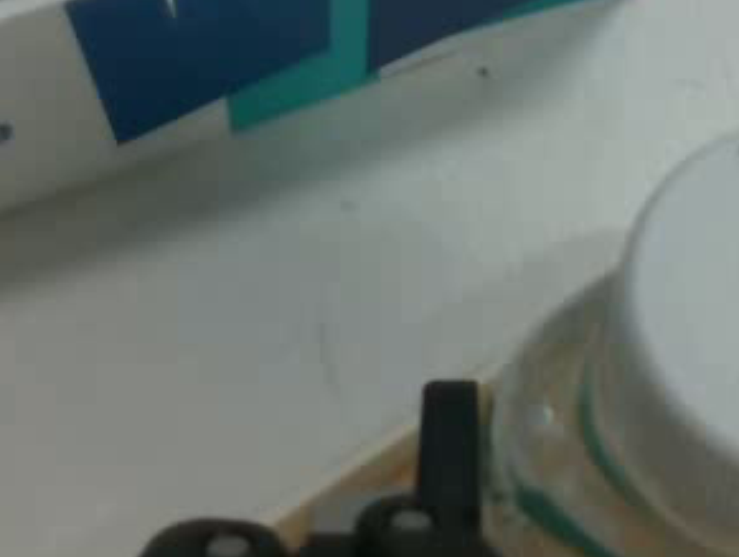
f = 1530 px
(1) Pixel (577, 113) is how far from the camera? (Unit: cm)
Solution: 33.3cm
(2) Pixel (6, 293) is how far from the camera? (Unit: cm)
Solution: 31.9cm
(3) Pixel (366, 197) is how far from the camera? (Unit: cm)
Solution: 32.6cm
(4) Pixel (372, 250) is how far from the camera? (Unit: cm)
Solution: 32.3cm
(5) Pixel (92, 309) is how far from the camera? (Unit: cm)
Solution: 31.8cm
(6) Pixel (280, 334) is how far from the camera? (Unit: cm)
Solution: 31.8cm
